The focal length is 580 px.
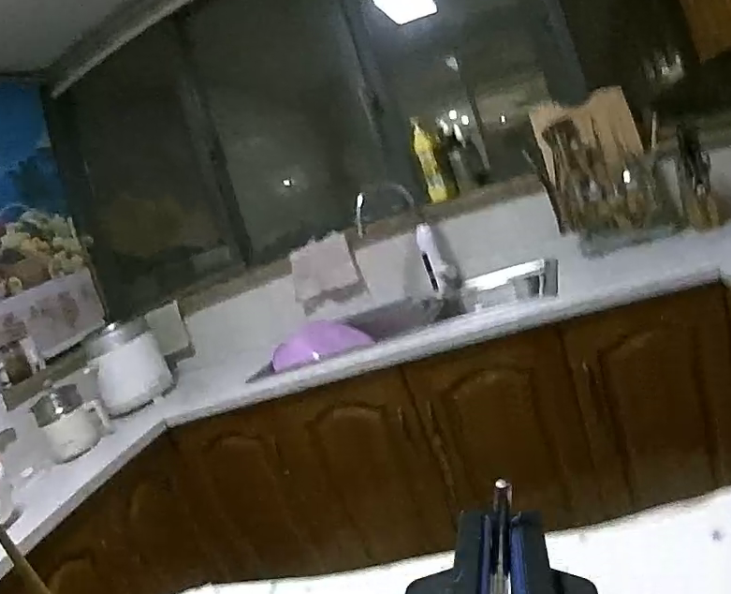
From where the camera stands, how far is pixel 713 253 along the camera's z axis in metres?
1.092

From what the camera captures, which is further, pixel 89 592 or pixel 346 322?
pixel 346 322

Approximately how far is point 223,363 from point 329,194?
2.231 ft

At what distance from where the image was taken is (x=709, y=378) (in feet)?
3.472

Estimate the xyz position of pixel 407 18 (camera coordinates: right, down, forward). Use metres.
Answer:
(0.098, -0.950, 1.806)

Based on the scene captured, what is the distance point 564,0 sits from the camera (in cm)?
161.1

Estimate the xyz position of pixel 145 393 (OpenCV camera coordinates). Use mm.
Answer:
(-716, 283, 1745)

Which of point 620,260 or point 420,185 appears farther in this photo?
point 420,185

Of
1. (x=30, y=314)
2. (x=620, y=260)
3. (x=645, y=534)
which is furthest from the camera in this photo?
(x=30, y=314)

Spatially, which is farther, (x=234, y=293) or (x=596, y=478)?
(x=234, y=293)

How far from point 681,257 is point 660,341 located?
229mm

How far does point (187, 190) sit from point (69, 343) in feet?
2.464

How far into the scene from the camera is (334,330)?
1640 millimetres

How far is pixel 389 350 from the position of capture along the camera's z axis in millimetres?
1273

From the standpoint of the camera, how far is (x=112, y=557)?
1.187 m

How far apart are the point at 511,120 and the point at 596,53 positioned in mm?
354

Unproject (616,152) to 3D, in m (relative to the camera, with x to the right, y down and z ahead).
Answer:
(0.635, -0.397, 1.381)

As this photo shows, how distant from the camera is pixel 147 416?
63.79 inches

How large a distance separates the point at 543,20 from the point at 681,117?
0.543 meters

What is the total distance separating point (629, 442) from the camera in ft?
3.759

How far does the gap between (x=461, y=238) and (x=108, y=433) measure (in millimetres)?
1213

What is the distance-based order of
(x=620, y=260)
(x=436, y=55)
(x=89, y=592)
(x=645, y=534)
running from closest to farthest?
(x=645, y=534), (x=89, y=592), (x=620, y=260), (x=436, y=55)

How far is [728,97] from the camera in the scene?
1.480 metres
